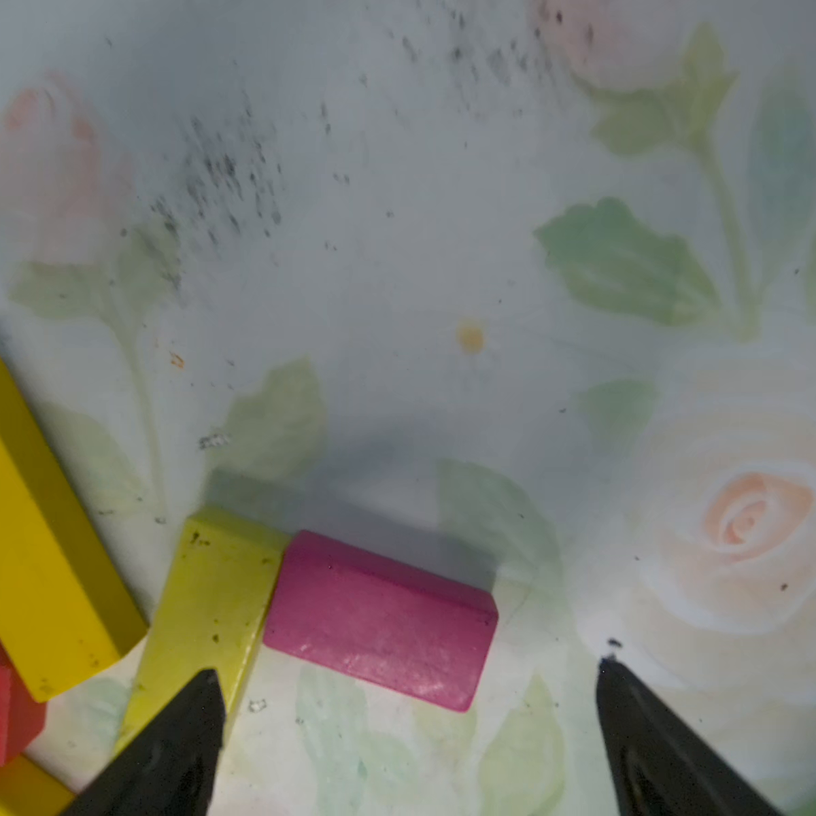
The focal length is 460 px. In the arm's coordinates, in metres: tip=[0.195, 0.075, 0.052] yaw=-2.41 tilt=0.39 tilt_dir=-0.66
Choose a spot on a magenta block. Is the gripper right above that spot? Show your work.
Magenta block: pixel (367, 616)
Going straight down, the gripper lands at: (404, 612)
Error right in the picture: about -0.010 m
Error up in the picture: about -0.001 m
Picture right, in the arm's axes = (cos(yaw), sin(yaw)) = (cos(-2.41), sin(-2.41)) = (-0.744, -0.668)
Picture up, in the arm's axes = (-sin(yaw), cos(yaw)) = (0.668, -0.744)
Move = error right * picture right + error up * picture up = -0.010 * (-0.744, -0.668) + (-0.001) * (0.668, -0.744) = (0.007, 0.007) m
Target = tip + move = (0.195, 0.075) + (0.007, 0.007) = (0.202, 0.082) m
Length of the move = sqrt(0.007^2 + 0.007^2) = 0.010 m
Lined up (within 0.02 m)? 0.010 < 0.02, so yes
